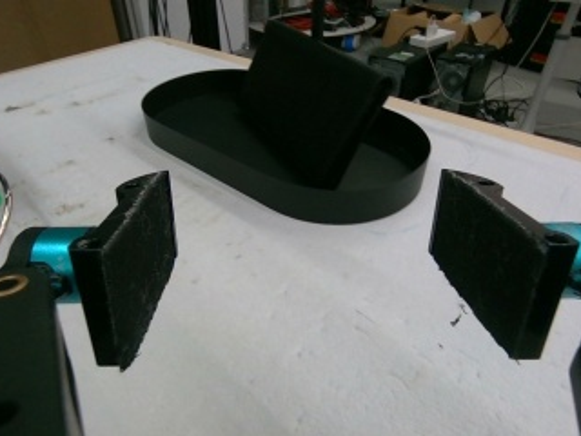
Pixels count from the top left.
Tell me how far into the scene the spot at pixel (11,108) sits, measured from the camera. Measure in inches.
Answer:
I'd say 17.8 inches.
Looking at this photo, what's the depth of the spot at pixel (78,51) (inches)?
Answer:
Approximately 70.6 inches.
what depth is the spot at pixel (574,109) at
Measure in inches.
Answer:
Close to 77.9 inches.
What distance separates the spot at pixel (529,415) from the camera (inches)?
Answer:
Around 7.1 inches.
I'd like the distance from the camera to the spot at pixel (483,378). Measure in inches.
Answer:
7.6 inches.
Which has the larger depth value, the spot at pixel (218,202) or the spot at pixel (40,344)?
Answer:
My answer is the spot at pixel (218,202).
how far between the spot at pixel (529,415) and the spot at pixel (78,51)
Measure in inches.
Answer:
84.1 inches or so.
